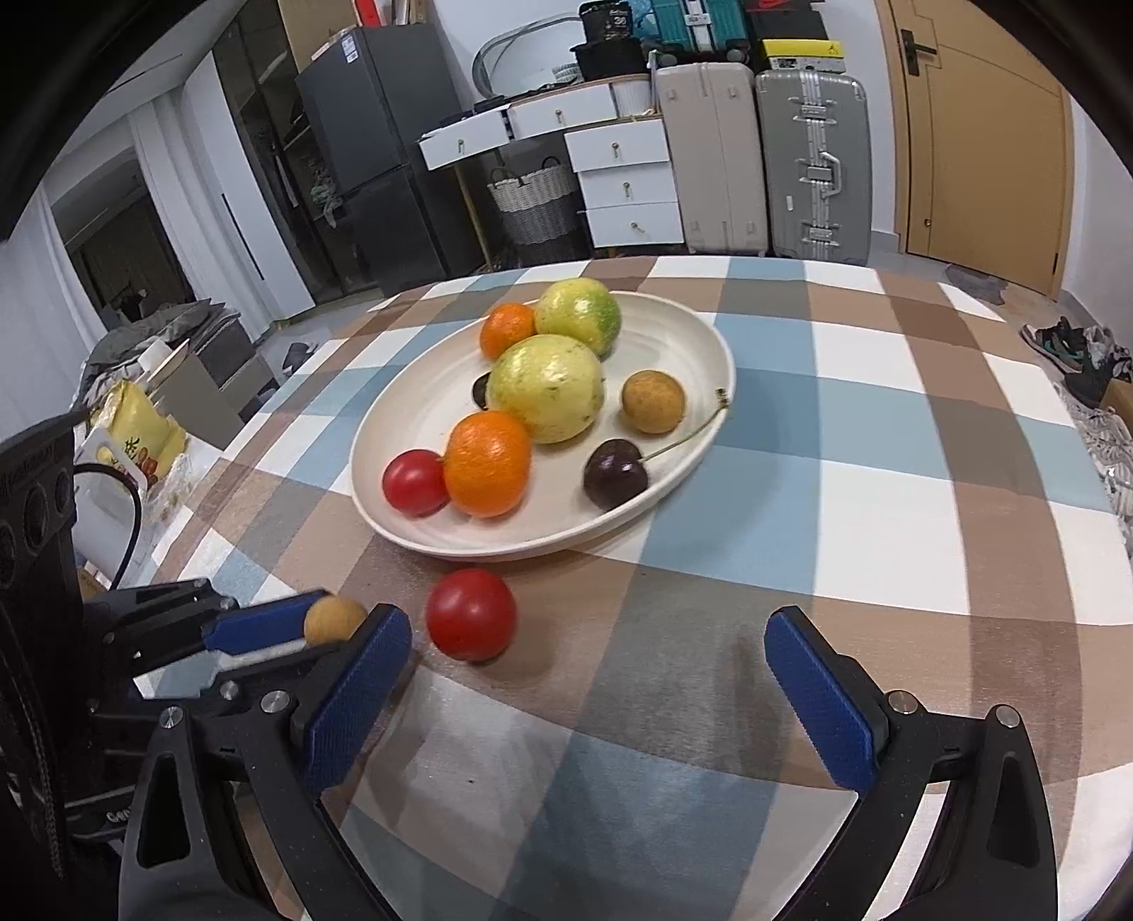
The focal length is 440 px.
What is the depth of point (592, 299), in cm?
21.5
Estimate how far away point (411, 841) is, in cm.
10.0
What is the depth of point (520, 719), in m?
0.127
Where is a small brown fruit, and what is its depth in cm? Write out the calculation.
Position in the image: (655, 401)
Endpoints: (653, 370), (653, 434)
Apparent size = 434 - 370 = 64 px
Real size ≈ 2.7 cm
Distance = focal length * real size / apparent size = 440 * 2.7 / 64 = 18.6 cm
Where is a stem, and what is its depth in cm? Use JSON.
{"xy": [721, 397], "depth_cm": 15.7}
